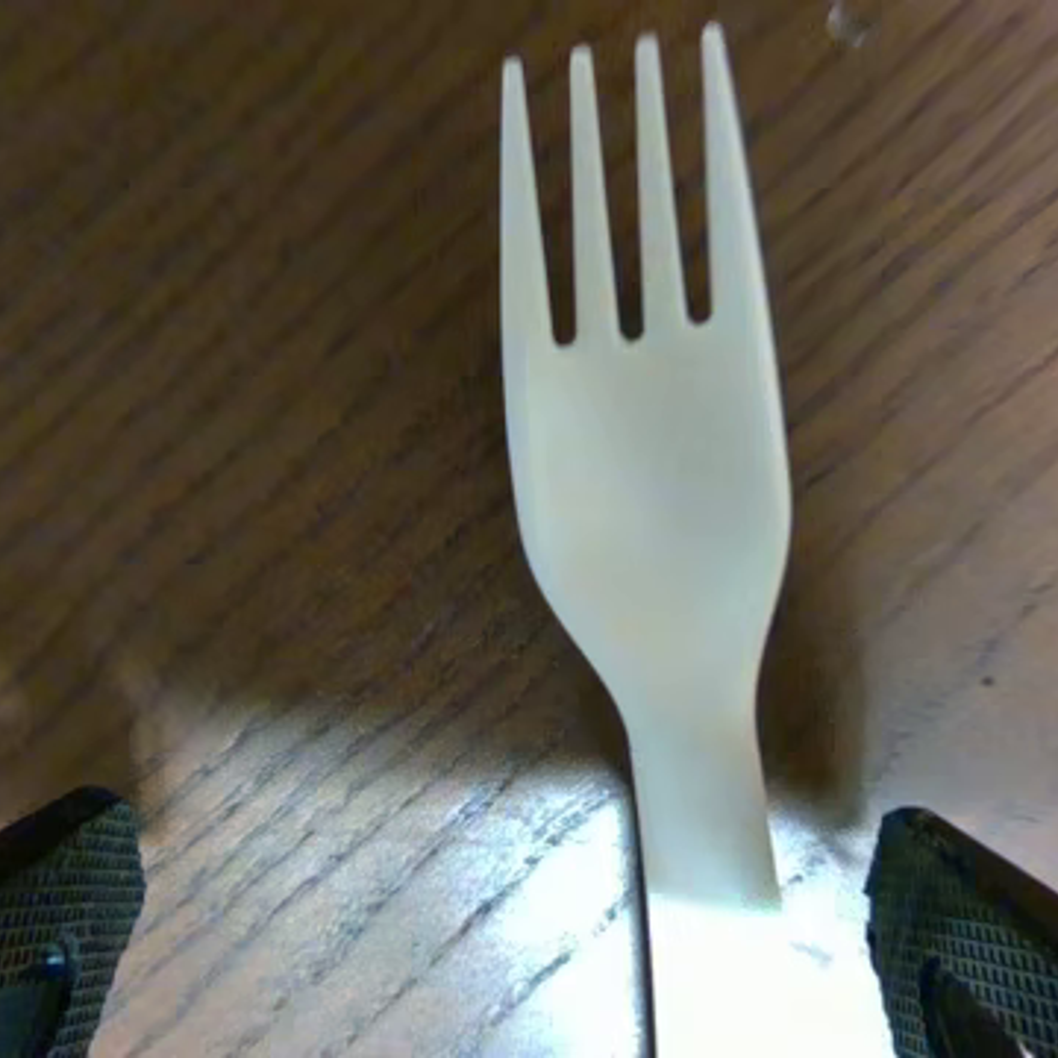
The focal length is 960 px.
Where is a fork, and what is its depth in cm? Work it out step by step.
Position in the image: (645, 427)
Edge pixels: (530, 561), (790, 532)
Apparent span = √((790 - 530)² + (561 - 532)²) = 262 px
Actual span ≈ 2.5 cm
Depth = focal length · actual span / apparent span = 960 · 2.5 / 262 = 9.2 cm
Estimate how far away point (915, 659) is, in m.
0.098
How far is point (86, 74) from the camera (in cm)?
8.5
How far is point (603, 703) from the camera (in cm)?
9.9
